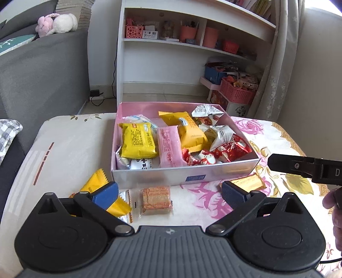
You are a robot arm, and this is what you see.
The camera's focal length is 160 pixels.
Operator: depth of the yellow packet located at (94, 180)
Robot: About 18.5 centimeters.
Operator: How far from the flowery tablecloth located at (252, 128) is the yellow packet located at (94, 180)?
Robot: The distance is about 43.4 centimeters.
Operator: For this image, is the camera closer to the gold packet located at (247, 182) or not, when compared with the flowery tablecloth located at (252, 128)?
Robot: Yes
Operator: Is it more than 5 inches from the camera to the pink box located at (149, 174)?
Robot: Yes
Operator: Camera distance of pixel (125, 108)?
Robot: 35.1 centimeters from the camera.
